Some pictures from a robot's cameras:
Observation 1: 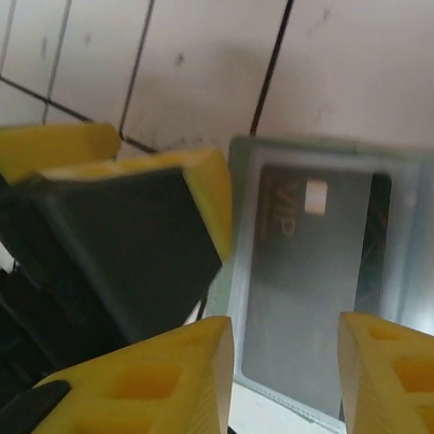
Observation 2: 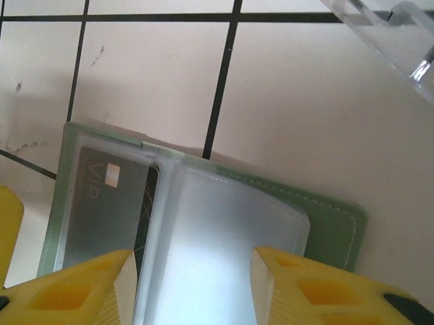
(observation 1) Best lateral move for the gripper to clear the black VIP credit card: left.
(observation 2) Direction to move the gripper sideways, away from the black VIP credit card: right.
